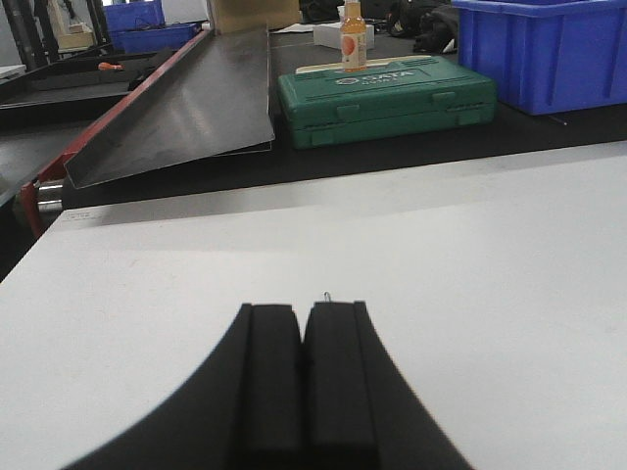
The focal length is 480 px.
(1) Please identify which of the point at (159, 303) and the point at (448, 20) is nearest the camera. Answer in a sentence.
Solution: For the point at (159, 303) versus the point at (448, 20), closer to the camera is the point at (159, 303).
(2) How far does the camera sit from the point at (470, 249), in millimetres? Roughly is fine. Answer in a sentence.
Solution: The z-distance from the camera to the point at (470, 249) is 542 millimetres.
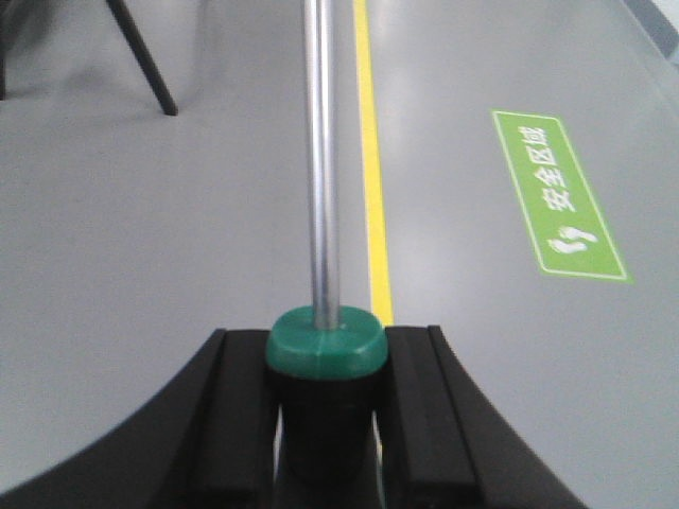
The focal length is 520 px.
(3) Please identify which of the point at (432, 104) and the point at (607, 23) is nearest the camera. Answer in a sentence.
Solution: For the point at (432, 104) versus the point at (607, 23), closer to the camera is the point at (432, 104).
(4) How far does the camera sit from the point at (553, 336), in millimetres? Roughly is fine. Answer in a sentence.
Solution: The z-distance from the camera to the point at (553, 336) is 1413 millimetres.
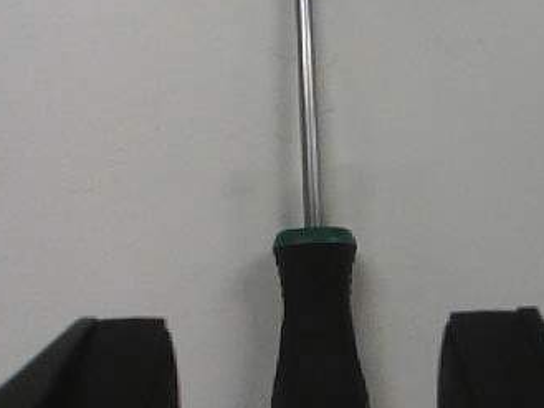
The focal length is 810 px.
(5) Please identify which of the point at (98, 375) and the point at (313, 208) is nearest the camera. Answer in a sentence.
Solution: For the point at (98, 375) versus the point at (313, 208), closer to the camera is the point at (98, 375).
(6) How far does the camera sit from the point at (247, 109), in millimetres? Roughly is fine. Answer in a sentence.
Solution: The z-distance from the camera to the point at (247, 109) is 269 millimetres.
